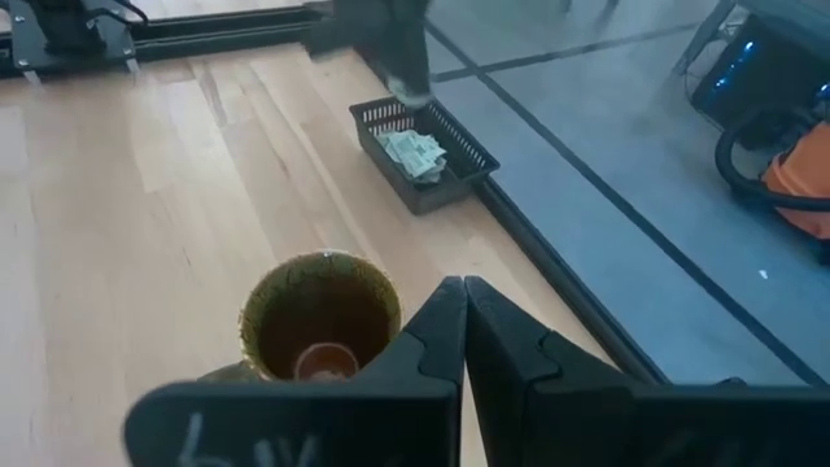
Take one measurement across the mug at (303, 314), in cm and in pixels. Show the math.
Real span ~ 9.8 cm
Opposite edges: (240, 316), (400, 313)
Span in the image = sqrt((400 - 240)**2 + (316 - 313)**2) = 160 px
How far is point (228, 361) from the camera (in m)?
0.342
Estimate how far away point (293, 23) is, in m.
0.668
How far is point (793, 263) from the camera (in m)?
1.753
